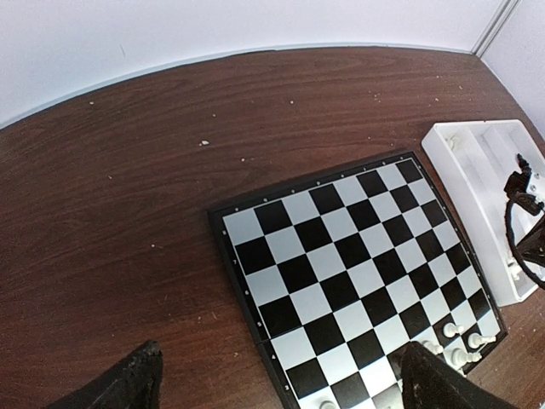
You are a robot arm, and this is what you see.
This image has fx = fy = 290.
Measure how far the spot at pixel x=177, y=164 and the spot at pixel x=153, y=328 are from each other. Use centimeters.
About 18.8 cm apart.
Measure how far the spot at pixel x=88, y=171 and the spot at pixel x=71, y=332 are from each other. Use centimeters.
About 19.7 cm apart.
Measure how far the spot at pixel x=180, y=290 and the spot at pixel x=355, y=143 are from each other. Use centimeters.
About 28.2 cm apart.
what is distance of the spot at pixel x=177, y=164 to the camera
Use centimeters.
32.6 cm from the camera.
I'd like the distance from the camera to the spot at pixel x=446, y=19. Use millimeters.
It's 490 mm away.
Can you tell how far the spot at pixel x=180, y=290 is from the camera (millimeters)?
It's about 267 mm away.
